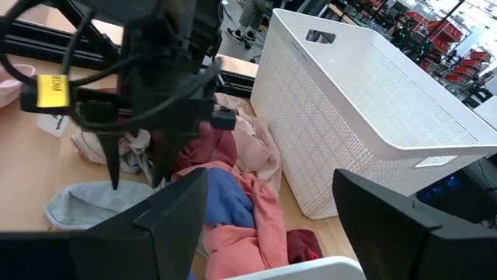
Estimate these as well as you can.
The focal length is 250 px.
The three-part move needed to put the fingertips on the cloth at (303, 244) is six centimetres to the right, twenty centimetres down and seventeen centimetres forward.
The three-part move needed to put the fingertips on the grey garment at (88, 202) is nineteen centimetres to the left, eleven centimetres down and fourteen centimetres forward.
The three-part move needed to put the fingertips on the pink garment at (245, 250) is one centimetre to the left, fourteen centimetres down and eleven centimetres forward.
